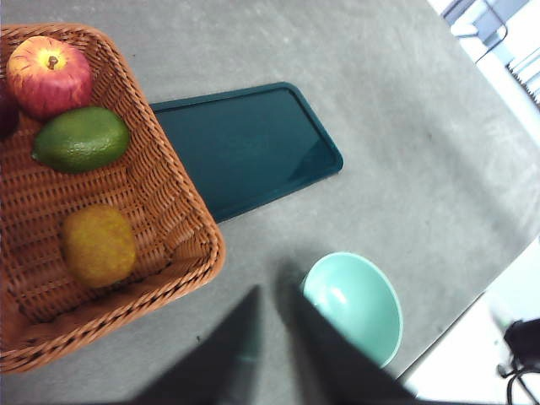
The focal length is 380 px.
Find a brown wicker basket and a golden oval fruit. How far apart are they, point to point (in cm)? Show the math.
Brown wicker basket: pixel (181, 207), depth: about 36.3 cm
Golden oval fruit: pixel (99, 245), depth: about 31.1 cm
Offset across the image: about 6.1 cm
Depth offset = 36.3 - 31.1 = 5.2 cm
Total distance = sqrt(offset across the image^2 + depth offset^2) = sqrt(6.1^2 + 5.2^2) = 8.0 cm
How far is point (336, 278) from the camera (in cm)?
46.3
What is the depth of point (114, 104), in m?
0.399
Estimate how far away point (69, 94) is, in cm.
34.8
